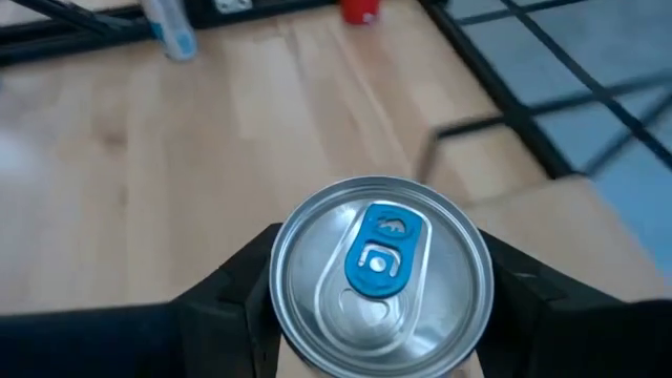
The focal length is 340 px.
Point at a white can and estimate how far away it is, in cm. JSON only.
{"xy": [173, 22], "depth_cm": 46.1}
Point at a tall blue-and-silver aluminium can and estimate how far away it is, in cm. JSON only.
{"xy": [381, 264], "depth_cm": 8.0}
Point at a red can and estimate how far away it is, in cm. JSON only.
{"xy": [355, 19], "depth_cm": 52.6}
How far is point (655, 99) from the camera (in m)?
1.501
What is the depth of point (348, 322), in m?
0.075
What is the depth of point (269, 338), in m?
0.081
